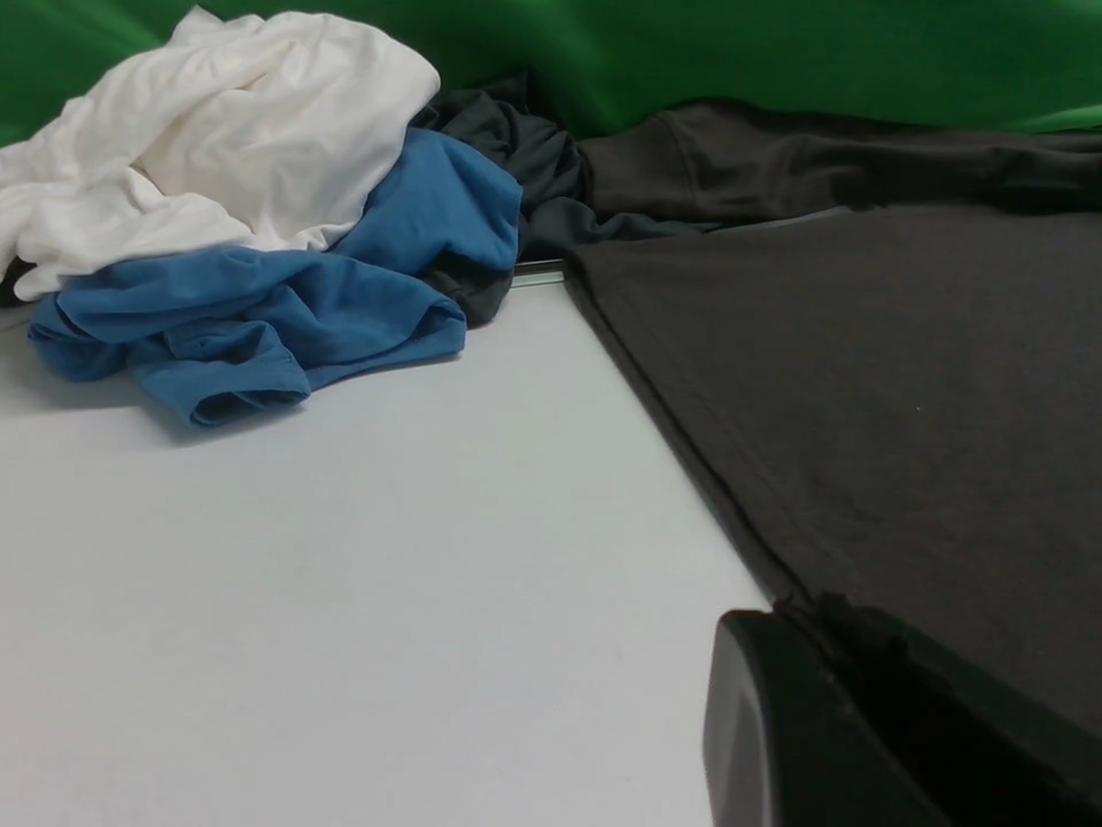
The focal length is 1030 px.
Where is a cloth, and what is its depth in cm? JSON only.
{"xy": [238, 325], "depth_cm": 46.0}
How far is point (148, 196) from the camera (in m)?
0.48
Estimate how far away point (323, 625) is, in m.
0.34
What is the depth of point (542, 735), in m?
0.30
